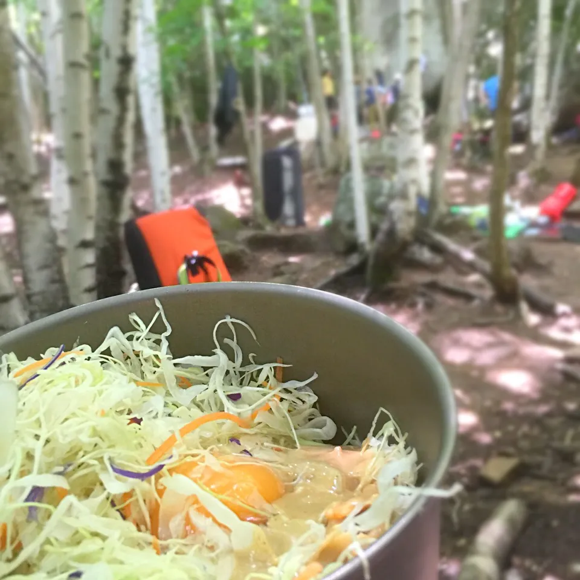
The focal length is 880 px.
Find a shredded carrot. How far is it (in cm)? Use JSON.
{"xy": [192, 428], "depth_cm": 28.2}
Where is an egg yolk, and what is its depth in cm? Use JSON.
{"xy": [229, 489], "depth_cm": 26.8}
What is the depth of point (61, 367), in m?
0.28
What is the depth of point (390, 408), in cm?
28.4
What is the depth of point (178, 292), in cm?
31.2
